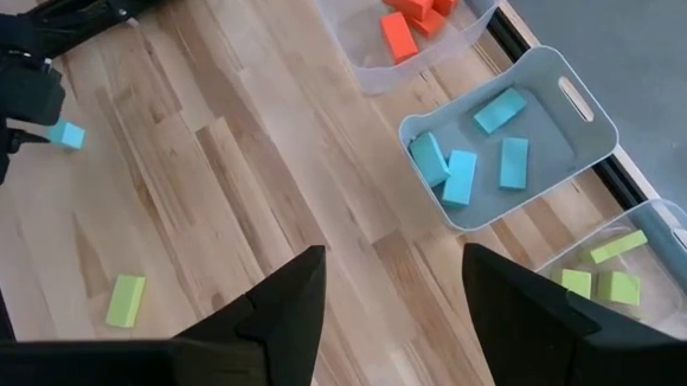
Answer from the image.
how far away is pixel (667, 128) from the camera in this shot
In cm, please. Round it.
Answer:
128 cm
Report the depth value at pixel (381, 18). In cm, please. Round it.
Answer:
49 cm
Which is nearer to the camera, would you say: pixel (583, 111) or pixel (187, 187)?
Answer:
pixel (583, 111)
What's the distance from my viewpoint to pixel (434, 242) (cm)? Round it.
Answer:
45 cm
